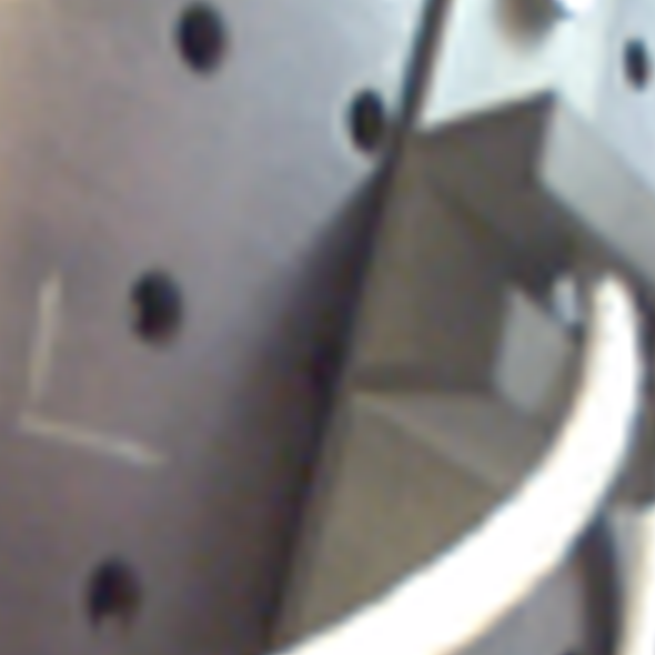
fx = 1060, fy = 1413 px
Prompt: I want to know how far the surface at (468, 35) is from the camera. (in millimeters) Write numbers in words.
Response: One hundred thirty-eight millimetres

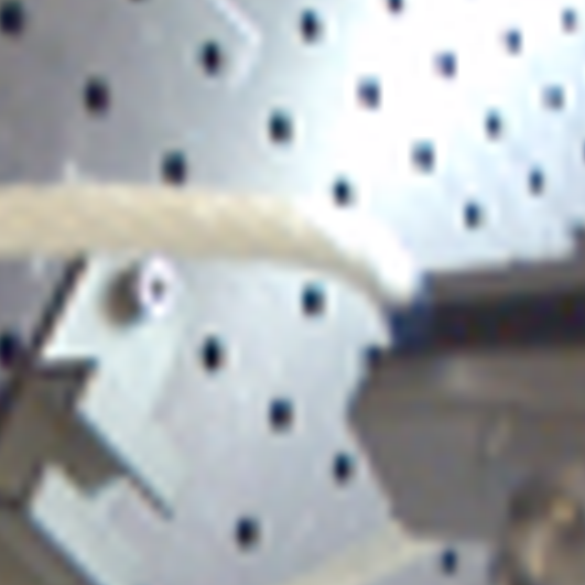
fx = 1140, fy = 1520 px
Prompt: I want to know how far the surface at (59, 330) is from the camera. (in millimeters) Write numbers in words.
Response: Two hundred forty millimetres

